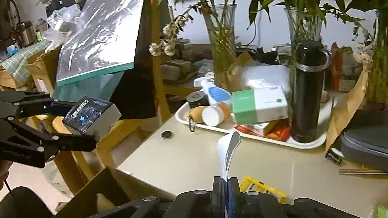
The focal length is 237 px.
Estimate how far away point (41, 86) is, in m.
0.960
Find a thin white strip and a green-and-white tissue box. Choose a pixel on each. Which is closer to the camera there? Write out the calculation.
Thin white strip: pixel (227, 148), depth ≈ 15.1 cm
Green-and-white tissue box: pixel (260, 106), depth ≈ 54.3 cm
Compare the depths: 15.1 < 54.3
Closer to the camera: thin white strip
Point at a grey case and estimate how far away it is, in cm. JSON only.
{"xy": [382, 145], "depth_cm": 39.2}
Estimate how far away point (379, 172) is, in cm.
41.6
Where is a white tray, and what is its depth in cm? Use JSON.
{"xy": [320, 137], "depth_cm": 53.9}
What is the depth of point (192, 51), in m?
1.241
